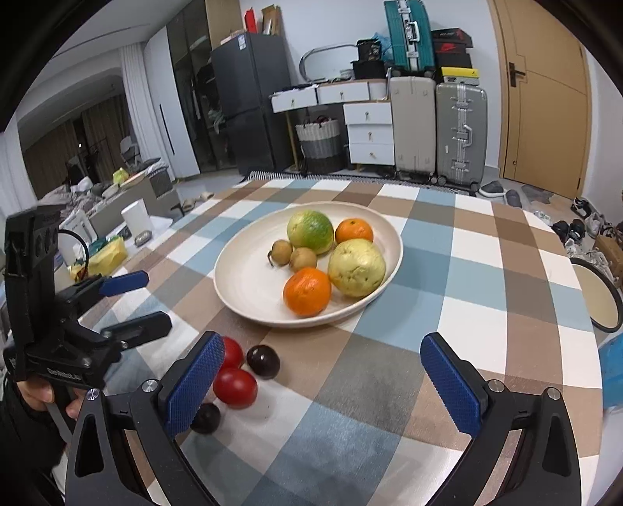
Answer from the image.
From the look of it, the cream plate @ (241, 280) is 25.1 centimetres from the camera.
Point (339, 163) has a depth from the camera of 181.3 centimetres.
The distance from the camera to point (419, 394) is 13.8 centimetres.
